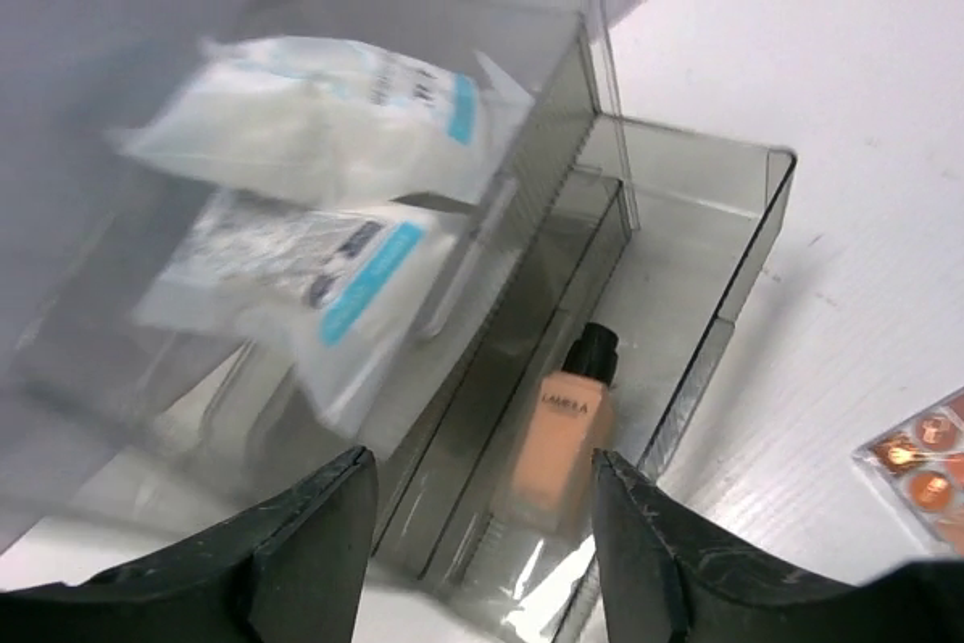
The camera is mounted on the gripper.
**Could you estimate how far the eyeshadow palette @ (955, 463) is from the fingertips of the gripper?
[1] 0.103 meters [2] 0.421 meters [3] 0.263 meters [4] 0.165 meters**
3

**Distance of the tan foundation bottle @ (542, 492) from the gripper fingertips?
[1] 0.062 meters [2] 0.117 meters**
2

